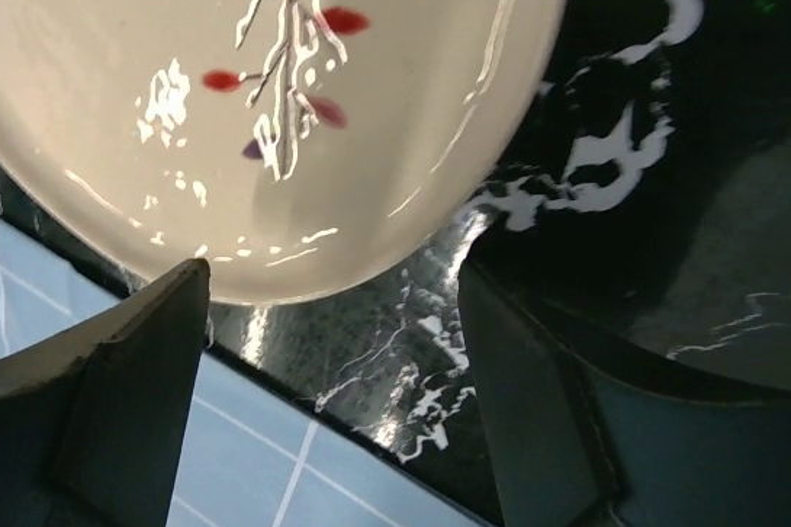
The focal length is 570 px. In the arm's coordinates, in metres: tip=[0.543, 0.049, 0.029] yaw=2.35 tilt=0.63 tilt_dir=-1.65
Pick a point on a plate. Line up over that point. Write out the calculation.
Plate: at (256, 60)
Where the gripper would land: (341, 260)
Offset right in the image ≈ -0.025 m
Offset up in the image ≈ 0.051 m
Image right, in the arm's axes = (cos(yaw), sin(yaw)) = (cos(2.35), sin(2.35)) = (-0.703, 0.711)
Image up, in the arm's axes = (-sin(yaw), cos(yaw)) = (-0.711, -0.703)
Move = offset right * image right + offset up * image up = -0.025 * (-0.703, 0.711) + 0.051 * (-0.711, -0.703) = (-0.019, -0.054) m
Target = tip + move = (0.543, 0.049) + (-0.019, -0.054) = (0.524, -0.005) m
Distance to move = sqrt((-0.019)^2 + (-0.054)^2) = 0.057 m
Lined up already (within 0.02 m)? 0.057 >= 0.02, so no
